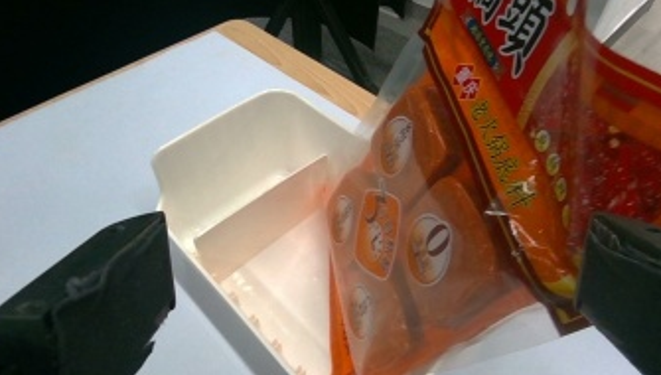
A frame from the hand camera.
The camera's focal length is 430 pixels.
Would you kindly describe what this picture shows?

Red and orange plastic food packaging with Chinese writing leans over a white divided bin on a pale tabletop, with dark gripper jaws at the edges.

Give me the depth of the point at 385,117. Answer in a sentence.

I'd estimate 26 cm.

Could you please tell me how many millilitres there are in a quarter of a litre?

There are 250 millilitres in a quarter of a litre.

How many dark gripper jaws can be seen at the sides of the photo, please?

Two jaws

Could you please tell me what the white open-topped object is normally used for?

It is normally used for holding and sorting small items.

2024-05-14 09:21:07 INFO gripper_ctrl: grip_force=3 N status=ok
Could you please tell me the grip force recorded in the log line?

3 N

